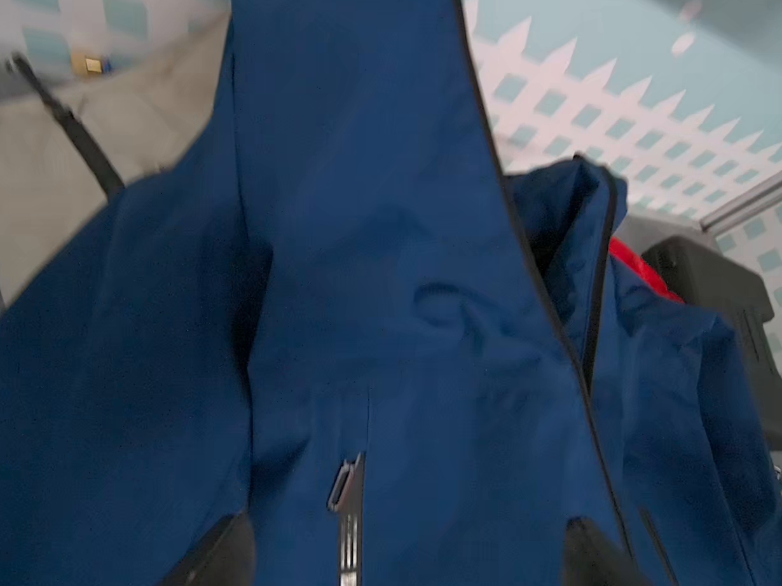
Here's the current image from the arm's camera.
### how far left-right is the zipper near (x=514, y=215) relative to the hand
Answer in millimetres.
I'd say 75 mm right.

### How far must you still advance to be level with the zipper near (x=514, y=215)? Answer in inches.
Close to 8.6 in.

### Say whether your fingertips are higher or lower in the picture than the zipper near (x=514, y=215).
The fingertips are lower in the picture.

